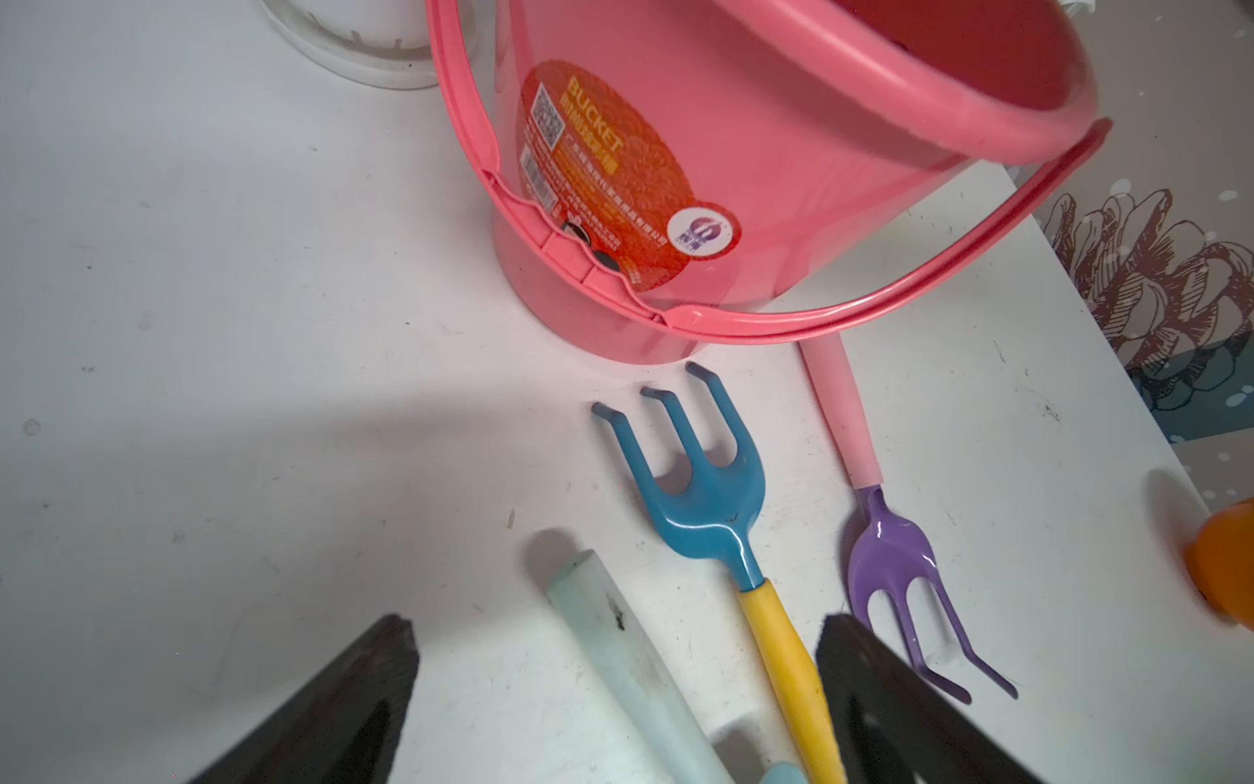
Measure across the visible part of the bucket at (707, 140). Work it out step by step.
Actual size ≈ 19.3 cm
Edge pixels: (482, 181), (1060, 181)
Size in pixels = 1060 − 482 = 578 px
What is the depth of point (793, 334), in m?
0.155
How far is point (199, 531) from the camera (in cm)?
16.0
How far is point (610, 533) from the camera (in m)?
0.215
